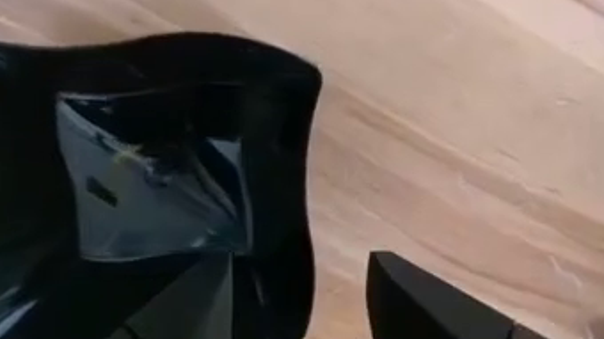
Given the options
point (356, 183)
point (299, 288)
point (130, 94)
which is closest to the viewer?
point (130, 94)

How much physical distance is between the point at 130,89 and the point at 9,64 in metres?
0.028

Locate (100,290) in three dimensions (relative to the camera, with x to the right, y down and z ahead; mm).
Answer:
(-50, 30, 137)

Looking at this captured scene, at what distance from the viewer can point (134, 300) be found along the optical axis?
138mm

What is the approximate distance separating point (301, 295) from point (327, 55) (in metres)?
0.065

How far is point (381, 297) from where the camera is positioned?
97 mm

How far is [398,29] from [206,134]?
6.3 cm

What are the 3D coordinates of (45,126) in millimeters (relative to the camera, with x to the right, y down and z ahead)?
(-59, -10, 127)

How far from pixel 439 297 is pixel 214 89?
0.070 m

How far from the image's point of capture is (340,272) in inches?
7.14

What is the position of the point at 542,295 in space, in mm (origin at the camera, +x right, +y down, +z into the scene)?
(75, 40, 188)

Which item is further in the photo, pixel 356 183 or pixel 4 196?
pixel 356 183

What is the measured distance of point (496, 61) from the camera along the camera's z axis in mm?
163

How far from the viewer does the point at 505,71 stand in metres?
0.164

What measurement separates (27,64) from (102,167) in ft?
0.093

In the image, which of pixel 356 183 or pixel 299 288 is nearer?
pixel 299 288

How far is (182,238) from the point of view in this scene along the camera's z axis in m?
0.135

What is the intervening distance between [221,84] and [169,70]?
0.012m

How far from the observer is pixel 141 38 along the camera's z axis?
0.154 metres

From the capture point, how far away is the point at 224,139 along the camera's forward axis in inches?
5.16

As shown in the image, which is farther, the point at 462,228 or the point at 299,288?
the point at 462,228

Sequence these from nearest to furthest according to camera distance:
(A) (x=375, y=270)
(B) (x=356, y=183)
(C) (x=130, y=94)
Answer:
1. (A) (x=375, y=270)
2. (C) (x=130, y=94)
3. (B) (x=356, y=183)

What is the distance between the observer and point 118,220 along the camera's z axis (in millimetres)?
133
